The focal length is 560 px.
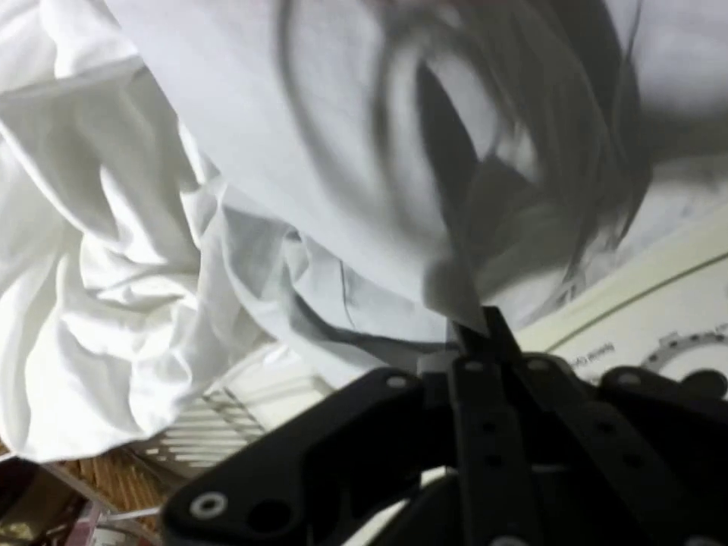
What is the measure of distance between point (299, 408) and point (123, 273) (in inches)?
11.17

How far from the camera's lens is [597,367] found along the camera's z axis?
1.431 feet

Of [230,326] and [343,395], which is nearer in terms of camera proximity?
[343,395]

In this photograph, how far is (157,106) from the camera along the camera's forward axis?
0.883ft

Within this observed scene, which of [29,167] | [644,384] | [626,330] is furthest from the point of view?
[626,330]

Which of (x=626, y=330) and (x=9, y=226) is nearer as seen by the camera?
(x=9, y=226)

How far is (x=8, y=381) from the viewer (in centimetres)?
25.9

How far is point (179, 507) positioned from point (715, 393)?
18.06 inches

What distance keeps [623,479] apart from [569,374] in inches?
1.67

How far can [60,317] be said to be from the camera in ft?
0.827

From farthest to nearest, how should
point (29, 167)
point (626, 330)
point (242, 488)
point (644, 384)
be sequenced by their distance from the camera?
point (626, 330) → point (29, 167) → point (644, 384) → point (242, 488)

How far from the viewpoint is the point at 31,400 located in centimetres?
26.2

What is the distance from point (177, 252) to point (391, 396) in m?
0.174

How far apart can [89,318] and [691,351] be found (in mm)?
413

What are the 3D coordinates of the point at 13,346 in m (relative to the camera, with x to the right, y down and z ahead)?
(-0.159, 0.033, 0.257)

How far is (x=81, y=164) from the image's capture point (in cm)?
24.2

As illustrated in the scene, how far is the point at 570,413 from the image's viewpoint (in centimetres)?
10.2

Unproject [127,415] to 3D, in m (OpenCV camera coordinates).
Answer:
(-0.104, 0.063, 0.247)

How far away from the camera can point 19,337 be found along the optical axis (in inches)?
10.10

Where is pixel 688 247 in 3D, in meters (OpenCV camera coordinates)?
(0.239, -0.019, 0.406)

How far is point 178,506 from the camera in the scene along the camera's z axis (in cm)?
8.6

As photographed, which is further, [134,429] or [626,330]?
[626,330]

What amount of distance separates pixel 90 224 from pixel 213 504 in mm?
195
